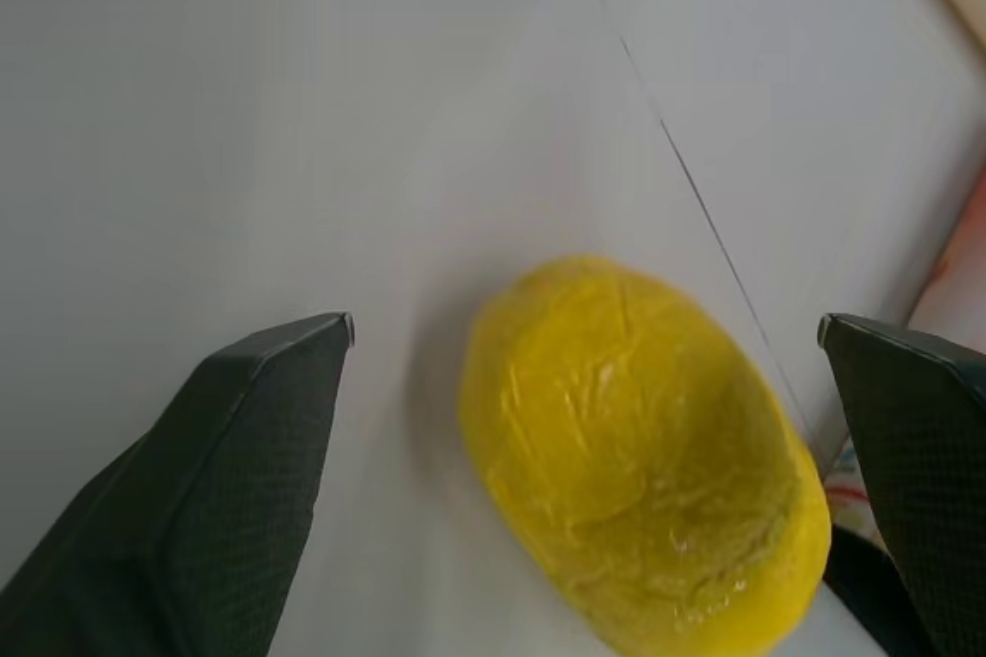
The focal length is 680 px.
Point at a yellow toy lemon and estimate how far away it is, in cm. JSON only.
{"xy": [640, 465], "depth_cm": 9.8}
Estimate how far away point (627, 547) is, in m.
0.094
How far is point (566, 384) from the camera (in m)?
0.099
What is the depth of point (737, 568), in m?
0.093
